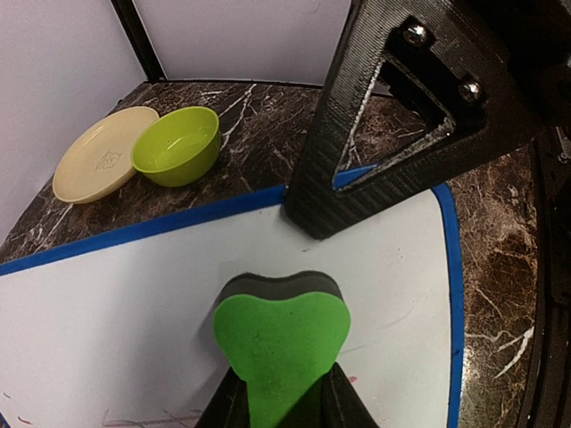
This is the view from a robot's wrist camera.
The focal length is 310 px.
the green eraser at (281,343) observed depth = 0.080 m.
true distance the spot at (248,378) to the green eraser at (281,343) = 0.015 m.
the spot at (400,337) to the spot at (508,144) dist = 0.074 m.
